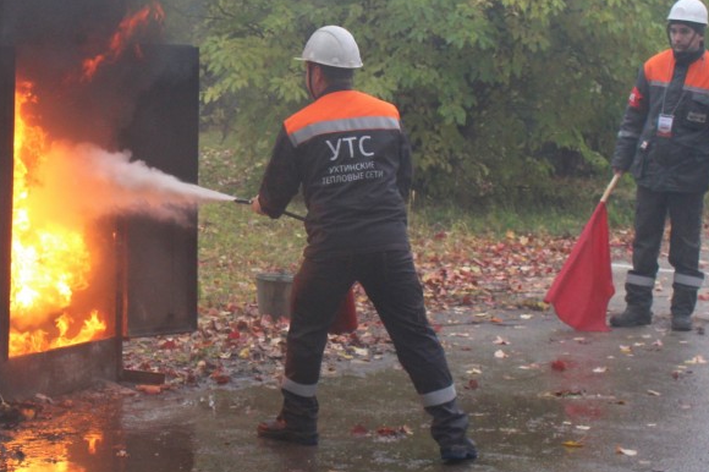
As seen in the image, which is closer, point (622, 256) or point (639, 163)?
point (639, 163)

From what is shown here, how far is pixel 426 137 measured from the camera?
1620cm

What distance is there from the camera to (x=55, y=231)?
6822 mm

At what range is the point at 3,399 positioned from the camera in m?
6.45

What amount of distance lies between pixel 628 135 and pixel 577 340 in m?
1.64

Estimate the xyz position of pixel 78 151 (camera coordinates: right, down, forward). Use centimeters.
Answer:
(-150, -46, 680)

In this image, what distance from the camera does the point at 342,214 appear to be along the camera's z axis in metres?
6.01

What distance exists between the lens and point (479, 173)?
55.4 ft

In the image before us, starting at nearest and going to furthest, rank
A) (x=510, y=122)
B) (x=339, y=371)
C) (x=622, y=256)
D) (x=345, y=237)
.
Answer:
(x=345, y=237), (x=339, y=371), (x=622, y=256), (x=510, y=122)

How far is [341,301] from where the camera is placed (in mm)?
6232

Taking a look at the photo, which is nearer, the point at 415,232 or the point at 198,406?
the point at 198,406

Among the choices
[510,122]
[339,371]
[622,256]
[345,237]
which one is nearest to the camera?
[345,237]

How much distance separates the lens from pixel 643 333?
31.0ft

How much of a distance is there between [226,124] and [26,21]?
12.0 m

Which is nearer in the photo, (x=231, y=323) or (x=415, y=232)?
(x=231, y=323)

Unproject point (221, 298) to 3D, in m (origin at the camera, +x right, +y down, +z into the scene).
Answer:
(-1.10, 0.52, 10.39)

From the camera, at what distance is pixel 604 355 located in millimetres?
8704

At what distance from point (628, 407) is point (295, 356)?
2.19 m

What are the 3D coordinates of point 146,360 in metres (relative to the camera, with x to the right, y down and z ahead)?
(-1.36, 0.81, 8.16)

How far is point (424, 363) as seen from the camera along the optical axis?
19.9ft

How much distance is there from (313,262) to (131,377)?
180cm

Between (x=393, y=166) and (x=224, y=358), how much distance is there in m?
2.56

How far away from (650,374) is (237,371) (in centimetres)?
265
